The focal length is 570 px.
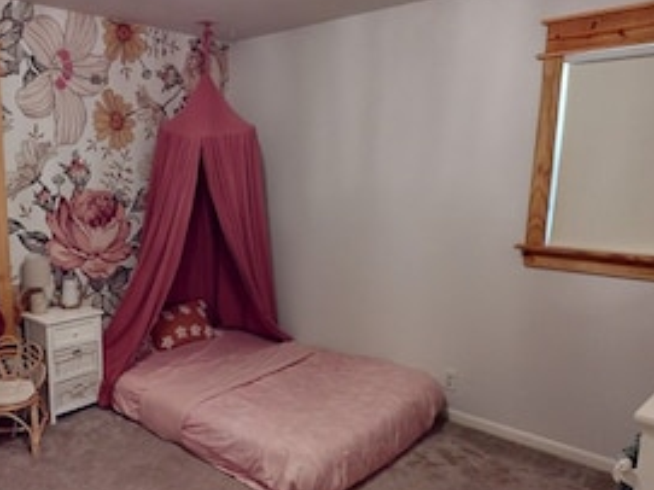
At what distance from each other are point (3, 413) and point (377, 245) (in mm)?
2374

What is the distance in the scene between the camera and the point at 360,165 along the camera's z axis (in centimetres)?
372

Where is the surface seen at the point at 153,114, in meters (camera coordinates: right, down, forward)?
(-1.23, -0.90, 3.80)

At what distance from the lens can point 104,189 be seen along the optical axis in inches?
139

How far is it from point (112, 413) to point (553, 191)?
2.67 m

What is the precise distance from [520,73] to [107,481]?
2849mm

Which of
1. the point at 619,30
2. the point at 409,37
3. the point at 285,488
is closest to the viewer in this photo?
the point at 285,488

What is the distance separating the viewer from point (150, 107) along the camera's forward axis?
378cm

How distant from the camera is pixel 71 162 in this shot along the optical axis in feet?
10.9

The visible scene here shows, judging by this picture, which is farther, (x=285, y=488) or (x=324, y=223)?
(x=324, y=223)

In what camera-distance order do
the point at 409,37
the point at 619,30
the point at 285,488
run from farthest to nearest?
the point at 409,37 → the point at 619,30 → the point at 285,488

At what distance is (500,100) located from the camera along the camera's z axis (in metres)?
3.25

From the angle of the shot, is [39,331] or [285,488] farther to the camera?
[39,331]

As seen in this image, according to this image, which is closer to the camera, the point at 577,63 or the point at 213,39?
the point at 577,63

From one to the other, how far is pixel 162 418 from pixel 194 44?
261cm

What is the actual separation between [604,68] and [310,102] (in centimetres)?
162

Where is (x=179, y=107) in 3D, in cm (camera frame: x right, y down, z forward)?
(-109, -99, 399)

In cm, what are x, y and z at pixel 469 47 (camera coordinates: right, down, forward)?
(68, -104, 330)

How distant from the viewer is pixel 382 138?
3617mm

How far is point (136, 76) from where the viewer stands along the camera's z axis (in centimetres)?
364

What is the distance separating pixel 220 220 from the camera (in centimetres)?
374

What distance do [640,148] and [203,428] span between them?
239cm

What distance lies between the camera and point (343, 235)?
383 cm
